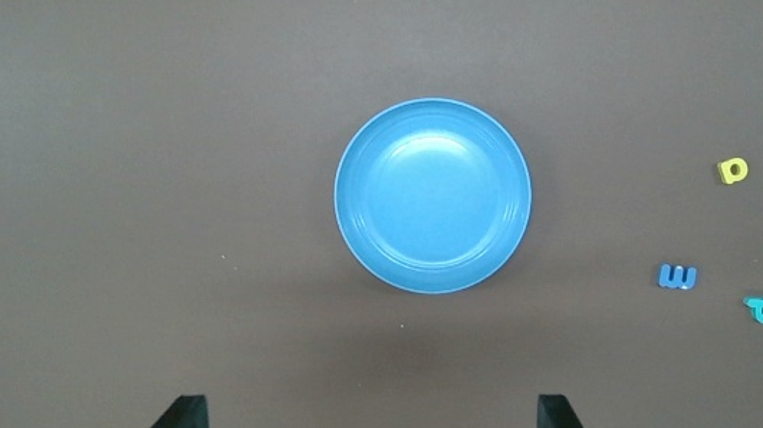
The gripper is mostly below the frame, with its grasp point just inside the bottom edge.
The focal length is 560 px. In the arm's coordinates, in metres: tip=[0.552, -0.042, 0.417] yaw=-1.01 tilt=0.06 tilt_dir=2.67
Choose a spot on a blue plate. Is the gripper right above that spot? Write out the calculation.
Blue plate: pixel (431, 183)
Going straight down, the gripper lands at: (421, 208)
Offset right in the picture ~ 0.011 m
Offset up in the picture ~ 0.026 m
Picture right, in the arm's axes = (cos(yaw), sin(yaw)) = (cos(-1.01), sin(-1.01)) = (0.532, -0.847)
Picture up, in the arm's axes = (-sin(yaw), cos(yaw)) = (0.847, 0.532)
Move = offset right * picture right + offset up * picture up = 0.011 * (0.532, -0.847) + 0.026 * (0.847, 0.532) = (0.028, 0.005) m
Goal = tip + move = (0.552, -0.042) + (0.028, 0.005) = (0.580, -0.037) m
Distance to move = sqrt(0.028**2 + 0.005**2) = 0.028 m
Lined up (within 0.02 m)? 0.028 >= 0.02, so no
